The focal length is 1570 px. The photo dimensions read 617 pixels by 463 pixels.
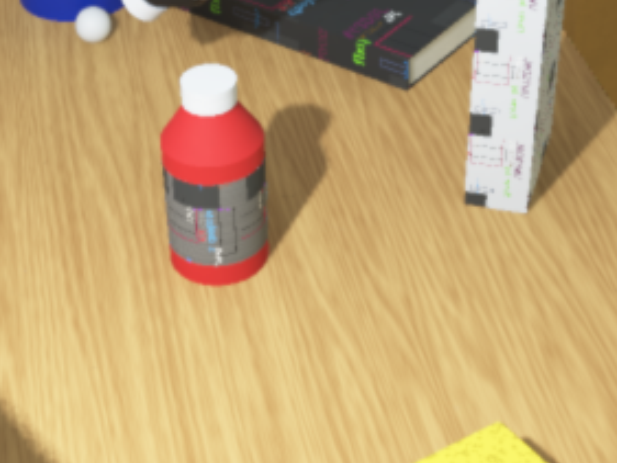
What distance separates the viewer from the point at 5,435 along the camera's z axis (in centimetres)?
81.0

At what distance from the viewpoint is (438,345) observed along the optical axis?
0.862 meters

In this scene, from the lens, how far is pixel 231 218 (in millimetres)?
874

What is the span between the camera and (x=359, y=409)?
824 mm

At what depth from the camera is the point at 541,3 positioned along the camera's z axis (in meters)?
0.863

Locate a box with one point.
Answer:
(517, 40)

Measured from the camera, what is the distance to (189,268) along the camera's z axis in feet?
2.955
